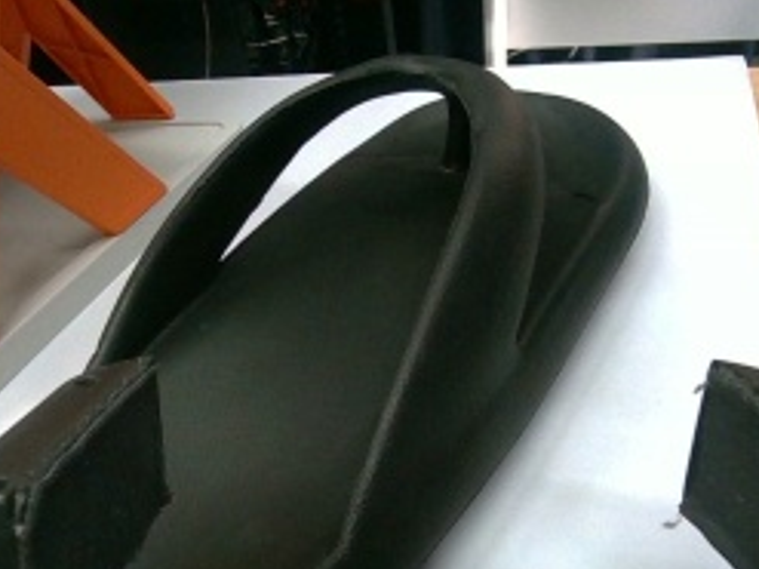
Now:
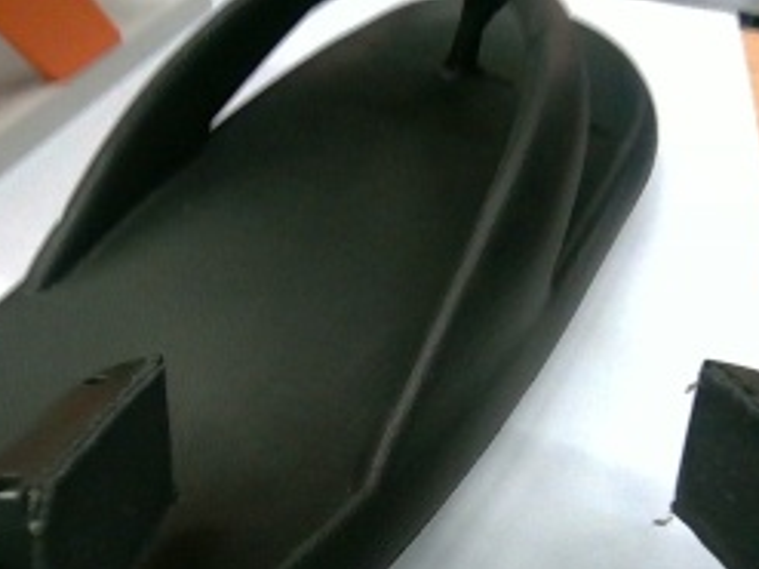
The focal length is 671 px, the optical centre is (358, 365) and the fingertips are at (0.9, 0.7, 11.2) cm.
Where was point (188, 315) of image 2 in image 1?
[204, 417]
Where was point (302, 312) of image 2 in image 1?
[300, 402]
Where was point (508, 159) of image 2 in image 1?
[453, 235]
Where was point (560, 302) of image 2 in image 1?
[537, 362]
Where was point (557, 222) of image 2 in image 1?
[515, 288]
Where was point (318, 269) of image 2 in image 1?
[316, 362]
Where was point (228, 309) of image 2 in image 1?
[237, 407]
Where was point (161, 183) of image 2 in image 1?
[186, 305]
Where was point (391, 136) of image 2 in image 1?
[390, 236]
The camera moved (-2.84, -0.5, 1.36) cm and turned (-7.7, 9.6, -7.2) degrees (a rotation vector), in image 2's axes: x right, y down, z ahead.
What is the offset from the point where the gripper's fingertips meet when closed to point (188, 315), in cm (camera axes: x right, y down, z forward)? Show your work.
In image 1: (204, 417)
Lens distortion: small
Corrected for the turn = (204, 417) rotated by (7.7, -9.6, 7.2) degrees = (80, 299)
Parallax in x = 80 - 188 = -108 px
Pixels from centre = 80 - 358 = -278 px
Depth = (focal length × move right - pixels from centre × move ahead) / parallax = (671 × (-2.84) - (-278) × 1.36) / (-108) = (-1905.64 - (-378.08)) / (-108) = -1527.56 / (-108) = 14.1 cm
Right of the camera = (x - centre x) × depth / focal length = (188 - 358) × 14.1 / 671 = -3.6 cm
Down from the camera = (y - centre y) × depth / focal length = (315 - 365) × 14.1 / 671 = -1.1 cm
From the fingertips = (right, down, depth) - fingertips = (-3.6, -1.1, 14.1) - (0.9, 0.7, 11.2) = (-4.5, -1.8, 2.9) cm
If I closed now, would that point be between the fingertips? no
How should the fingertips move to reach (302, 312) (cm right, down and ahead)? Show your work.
In image 1: (300, 402)
Lens distortion: small
Corrected for the turn = (300, 402) rotated by (7.7, -9.6, 7.2) degrees = (185, 296)
Parallax in x = 185 - 302 = -117 px
Pixels from centre = 185 - 358 = -173 px
Depth = (focal length × move right - pixels from centre × move ahead) / parallax = (671 × (-2.84) - (-173) × 1.36) / (-117) = (-1905.64 - (-235.28)) / (-117) = -1670.36 / (-117) = 14.3 cm
Right of the camera = (x - centre x) × depth / focal length = (302 - 358) × 14.3 / 671 = -1.2 cm
Down from the camera = (y - centre y) × depth / focal length = (312 - 365) × 14.3 / 671 = -1.1 cm
From the fingertips = (right, down, depth) - fingertips = (-1.2, -1.1, 14.3) - (0.9, 0.7, 11.2) = (-2.1, -1.8, 3.1) cm
If I closed now, would that point be between the fingertips? no
